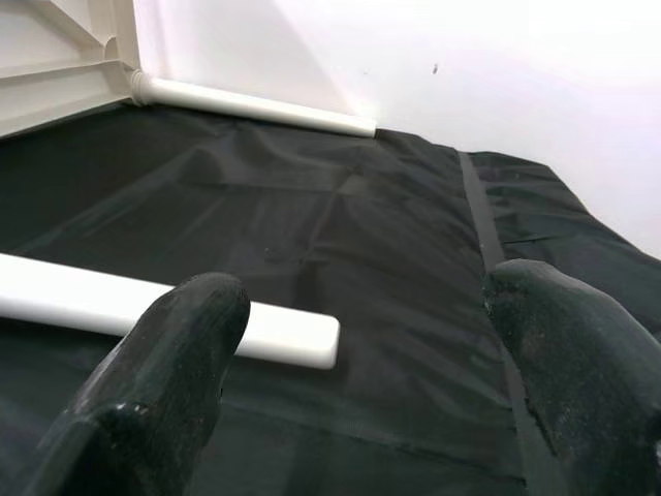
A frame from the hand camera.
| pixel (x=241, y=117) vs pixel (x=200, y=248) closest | Pixel (x=200, y=248). |
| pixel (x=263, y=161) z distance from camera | 46 centimetres. |
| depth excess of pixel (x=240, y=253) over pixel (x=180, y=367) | 22 centimetres. |
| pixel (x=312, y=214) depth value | 35 centimetres. |
